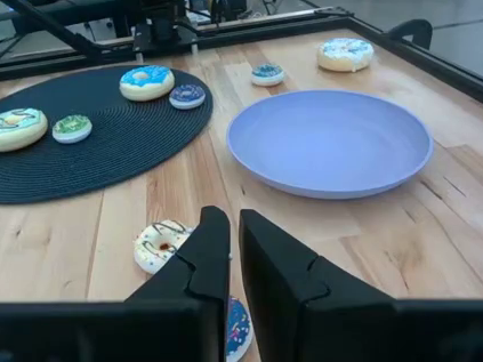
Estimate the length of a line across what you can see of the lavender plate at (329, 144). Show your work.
Real span ≈ 18.6 cm
Edge pixels: (228, 144), (432, 144)
Apparent span = 432 − 228 = 204 px
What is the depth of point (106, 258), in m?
0.300
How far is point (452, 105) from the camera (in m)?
0.440
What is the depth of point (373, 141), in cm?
38.5
